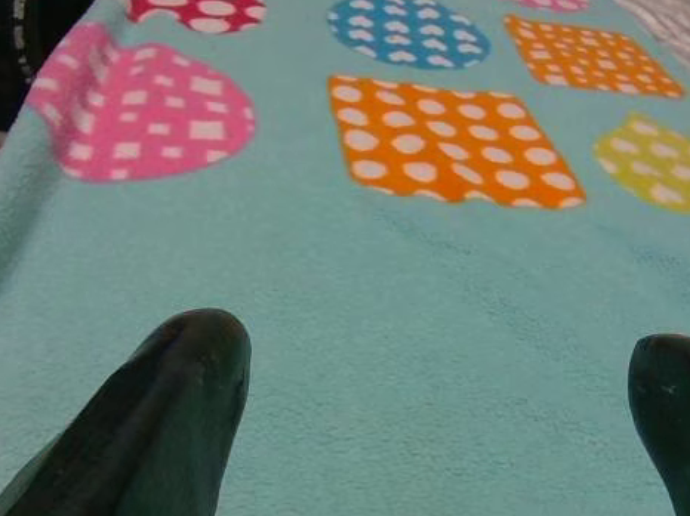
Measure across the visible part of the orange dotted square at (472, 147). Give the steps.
Real size ≈ 13.7 cm
Edges: (339, 133), (563, 157)
Apparent size = √((563 − 339)² + (157 − 133)²) = 225 px
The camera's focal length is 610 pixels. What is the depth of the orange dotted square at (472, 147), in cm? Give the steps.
Distance from the camera = focal length × real size / apparent size = 610 × 13.7 / 225 = 37.1 cm
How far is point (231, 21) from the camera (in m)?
0.419
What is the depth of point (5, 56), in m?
0.839
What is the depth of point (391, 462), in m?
0.197
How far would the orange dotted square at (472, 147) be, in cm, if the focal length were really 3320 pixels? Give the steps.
Distance from the camera = focal length × real size / apparent size = 3320 × 13.7 / 225 = 202.2 cm
